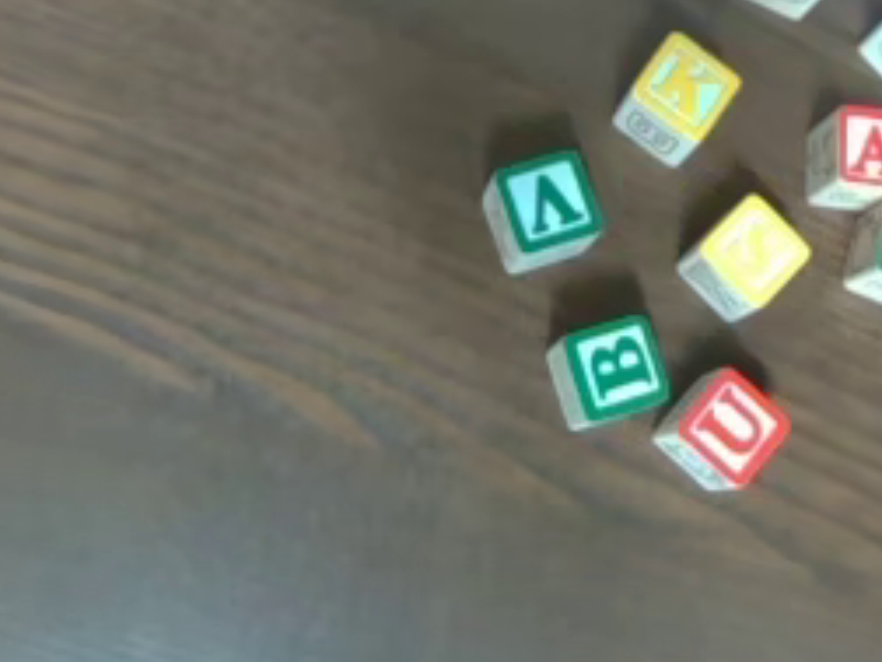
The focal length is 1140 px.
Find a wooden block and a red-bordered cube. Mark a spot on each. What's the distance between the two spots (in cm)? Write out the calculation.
Wooden block: pixel (687, 85), depth ≈ 39.6 cm
Red-bordered cube: pixel (726, 425), depth ≈ 38.0 cm
Difference across the image ≈ 11.7 cm
Depth difference = 39.6 - 38.0 = 1.6 cm
Distance = sqrt(difference across the image^2 + depth difference^2) = sqrt(11.7^2 + 1.6^2) = 11.8 cm
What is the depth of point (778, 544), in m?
0.409
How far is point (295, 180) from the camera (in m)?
0.393
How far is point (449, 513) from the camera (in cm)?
38.7
